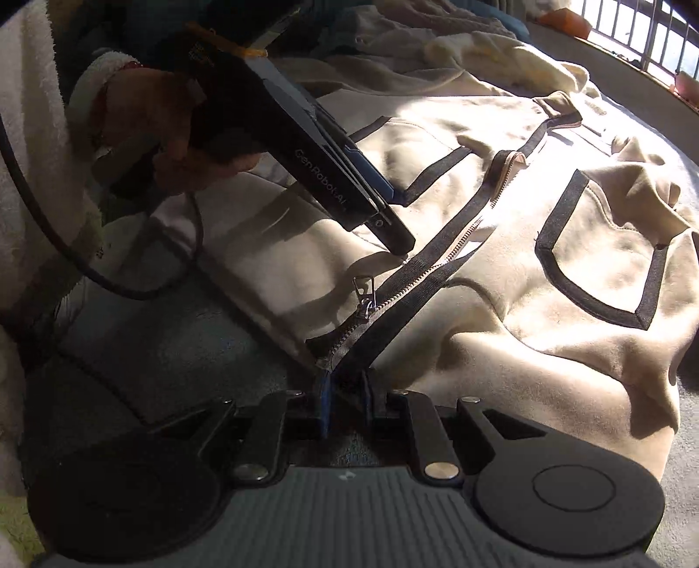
Q: what depth is the zip slider @ (364, 292) at
A: Roughly 0.206 meters from the viewpoint.
Q: Is the spot at (221, 97) further back in the scene than the spot at (382, 112)? Return a boolean.
A: false
Q: Distance from camera to the spot at (408, 156): does it exceed 0.2 meters? Return a boolean.
A: true
Q: what depth is the spot at (506, 290) at
A: 0.204 meters, roughly.
Q: Which is farther out, the spot at (275, 420) or the spot at (602, 414)?
A: The spot at (602, 414) is more distant.
Q: Distance from the spot at (602, 414) to the zip slider @ (364, 292)?
A: roughly 0.170 meters
